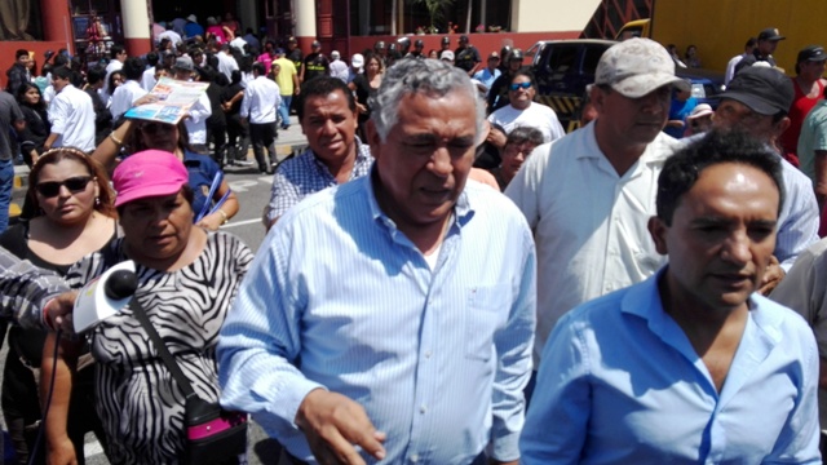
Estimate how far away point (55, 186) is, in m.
1.538
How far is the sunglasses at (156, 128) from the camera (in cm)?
245.8
